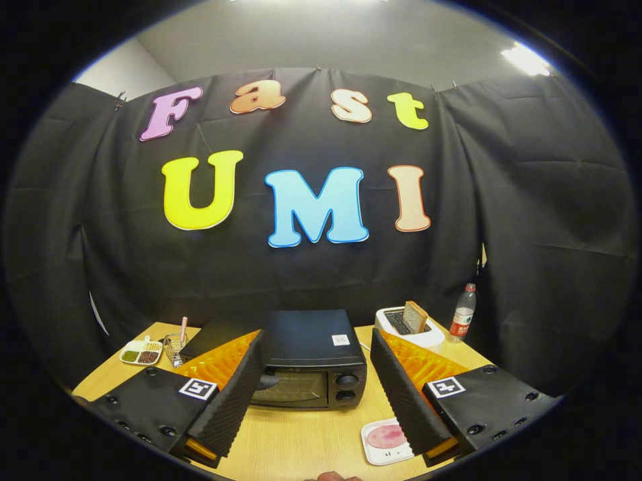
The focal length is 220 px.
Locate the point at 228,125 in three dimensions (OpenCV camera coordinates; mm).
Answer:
(-351, -500, 647)

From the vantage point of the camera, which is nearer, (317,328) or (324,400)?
(324,400)

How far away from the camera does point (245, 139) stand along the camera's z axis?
66.4 centimetres

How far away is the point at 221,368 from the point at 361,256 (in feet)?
2.323

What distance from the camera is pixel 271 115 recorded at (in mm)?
672

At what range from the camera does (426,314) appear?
411 millimetres

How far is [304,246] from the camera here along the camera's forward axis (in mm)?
728

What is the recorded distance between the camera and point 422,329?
40.8 cm

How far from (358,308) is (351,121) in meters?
0.840

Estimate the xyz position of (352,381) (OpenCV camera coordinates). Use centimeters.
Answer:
(5.2, 26.5, 27.7)

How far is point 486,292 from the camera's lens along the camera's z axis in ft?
2.390

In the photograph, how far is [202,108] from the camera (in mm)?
616

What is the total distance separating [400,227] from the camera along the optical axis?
0.774 m

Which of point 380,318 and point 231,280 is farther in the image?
point 231,280

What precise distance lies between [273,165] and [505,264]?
100.7 cm

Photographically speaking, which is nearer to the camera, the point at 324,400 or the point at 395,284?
the point at 324,400

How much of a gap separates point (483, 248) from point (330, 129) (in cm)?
87.2

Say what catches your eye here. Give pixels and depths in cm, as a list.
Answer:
- oven (306,361): 29.4 cm
